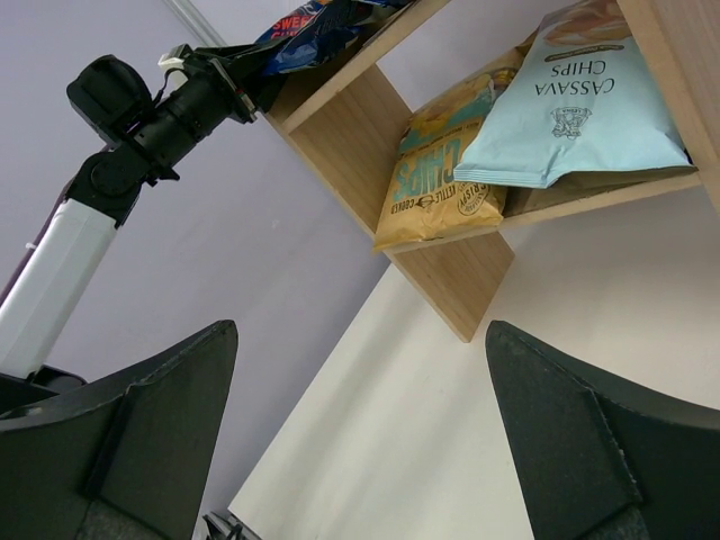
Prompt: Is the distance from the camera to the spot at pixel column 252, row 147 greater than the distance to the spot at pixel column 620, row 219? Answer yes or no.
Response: Yes.

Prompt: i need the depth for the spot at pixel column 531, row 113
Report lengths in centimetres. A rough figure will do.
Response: 38 centimetres.

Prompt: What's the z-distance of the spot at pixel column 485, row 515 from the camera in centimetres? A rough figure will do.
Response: 47 centimetres.

